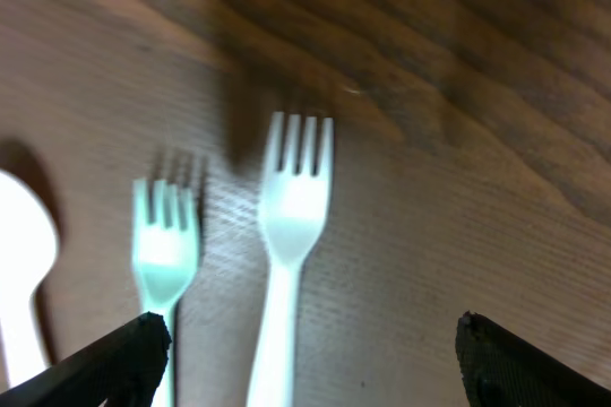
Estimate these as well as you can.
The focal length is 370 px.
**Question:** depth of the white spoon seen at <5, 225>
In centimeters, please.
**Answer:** Roughly 13.9cm.

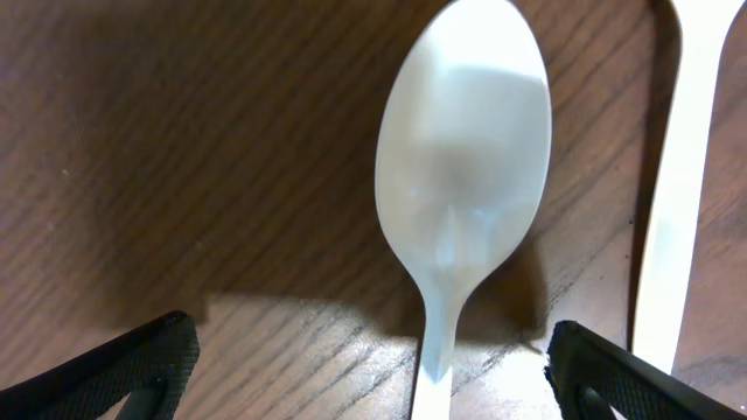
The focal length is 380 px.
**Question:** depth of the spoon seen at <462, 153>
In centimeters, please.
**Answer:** Roughly 8.5cm.

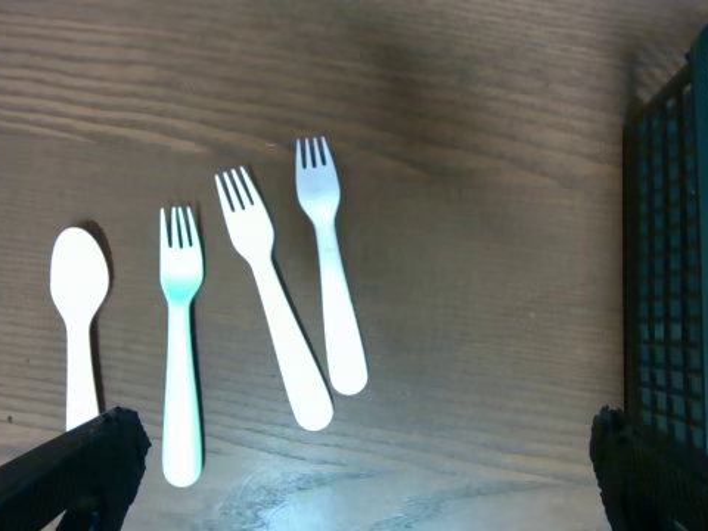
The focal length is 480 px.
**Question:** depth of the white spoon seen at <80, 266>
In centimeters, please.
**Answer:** Roughly 28.3cm.

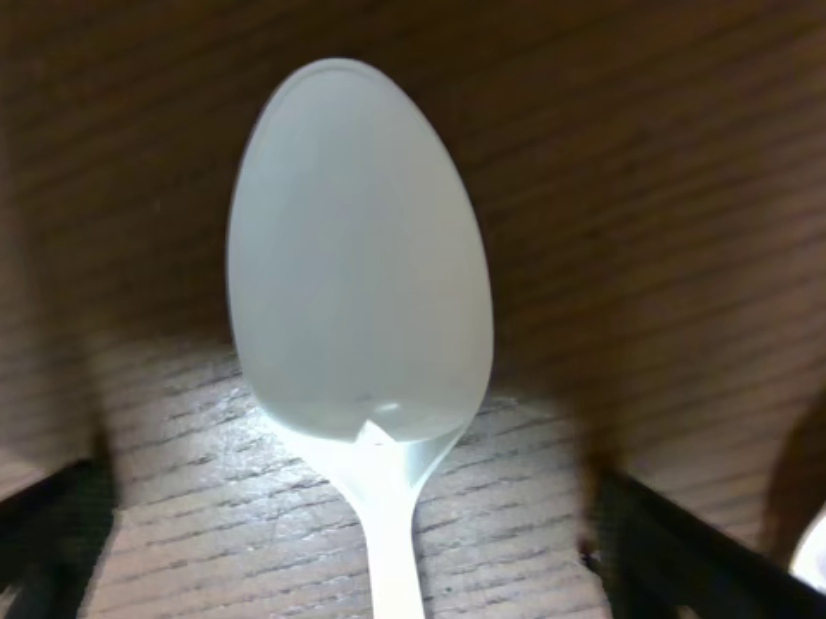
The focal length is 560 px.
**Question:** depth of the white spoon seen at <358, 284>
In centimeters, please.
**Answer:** Roughly 8.2cm.

